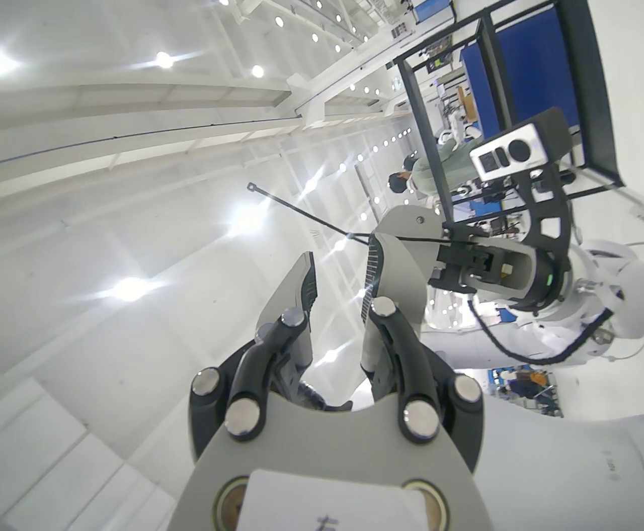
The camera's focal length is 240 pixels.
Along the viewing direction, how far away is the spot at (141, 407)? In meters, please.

3.435 meters

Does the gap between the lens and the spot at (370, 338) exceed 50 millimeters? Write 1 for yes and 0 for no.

1

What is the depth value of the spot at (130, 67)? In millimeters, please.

2792 millimeters

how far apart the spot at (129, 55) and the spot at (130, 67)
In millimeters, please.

165 millimeters

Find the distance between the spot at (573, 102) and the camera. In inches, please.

43.2 inches

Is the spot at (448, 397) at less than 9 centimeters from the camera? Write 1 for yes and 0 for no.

1

